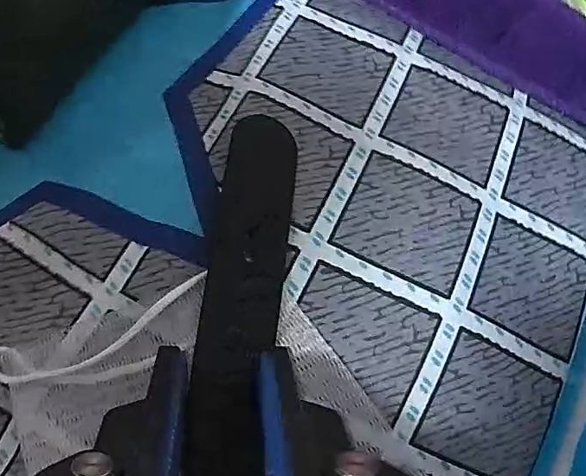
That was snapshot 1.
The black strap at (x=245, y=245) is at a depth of 5 inches.
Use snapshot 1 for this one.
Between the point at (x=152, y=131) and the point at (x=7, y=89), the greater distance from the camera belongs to the point at (x=152, y=131).
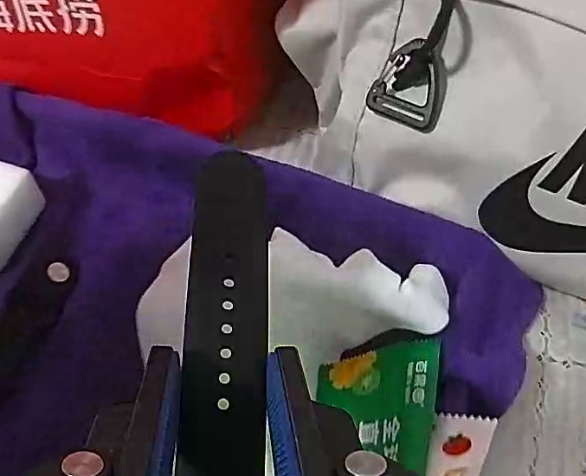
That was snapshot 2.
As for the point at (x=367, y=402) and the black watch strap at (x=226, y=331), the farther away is the point at (x=367, y=402).
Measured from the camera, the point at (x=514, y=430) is 8 inches away.
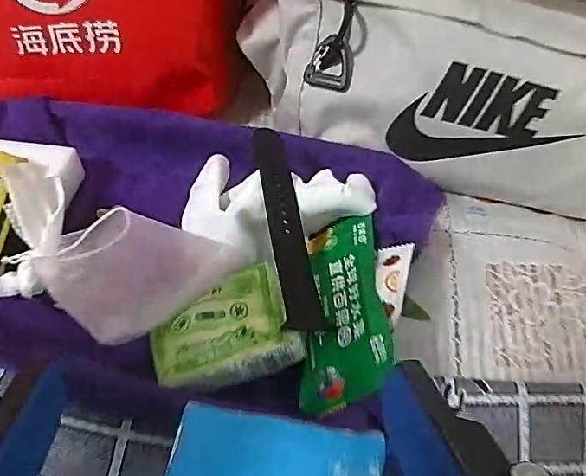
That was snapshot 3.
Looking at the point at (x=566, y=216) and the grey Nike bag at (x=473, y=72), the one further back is the point at (x=566, y=216).
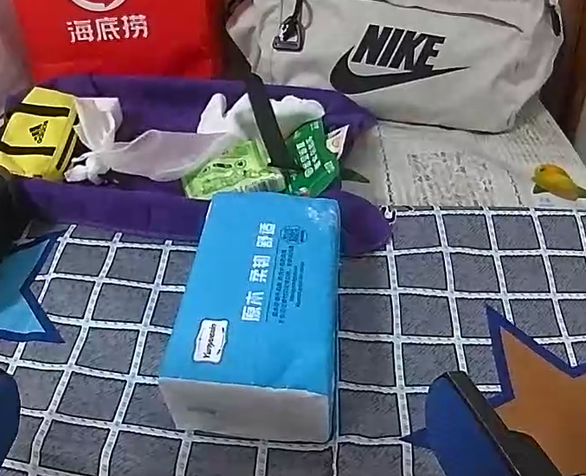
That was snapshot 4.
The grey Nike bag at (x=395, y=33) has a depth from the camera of 20 inches.
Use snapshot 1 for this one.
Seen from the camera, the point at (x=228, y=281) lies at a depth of 5 inches.
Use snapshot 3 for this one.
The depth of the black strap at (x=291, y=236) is 12 inches.
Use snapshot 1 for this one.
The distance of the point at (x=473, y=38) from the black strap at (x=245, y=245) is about 4 inches.
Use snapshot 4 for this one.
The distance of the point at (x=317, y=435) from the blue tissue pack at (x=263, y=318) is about 3 inches.
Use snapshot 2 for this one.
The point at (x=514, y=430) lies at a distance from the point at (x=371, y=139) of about 6 inches.
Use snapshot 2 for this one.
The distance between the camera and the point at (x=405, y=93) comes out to 9 inches.
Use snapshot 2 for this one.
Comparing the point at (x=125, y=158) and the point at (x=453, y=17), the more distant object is the point at (x=125, y=158).
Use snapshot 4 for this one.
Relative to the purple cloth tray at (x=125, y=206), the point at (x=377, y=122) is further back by 6 inches.
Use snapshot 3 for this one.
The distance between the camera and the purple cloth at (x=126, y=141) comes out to 15 inches.
